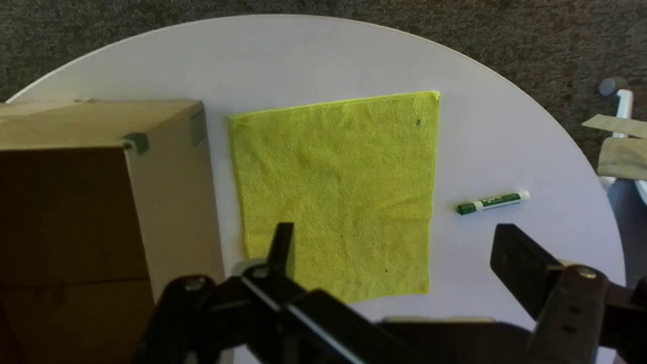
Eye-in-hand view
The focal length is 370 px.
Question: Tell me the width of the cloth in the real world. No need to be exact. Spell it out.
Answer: Three hundred fifteen millimetres

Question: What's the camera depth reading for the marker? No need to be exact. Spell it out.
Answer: Six hundred eighteen millimetres

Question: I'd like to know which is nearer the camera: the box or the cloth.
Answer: The box

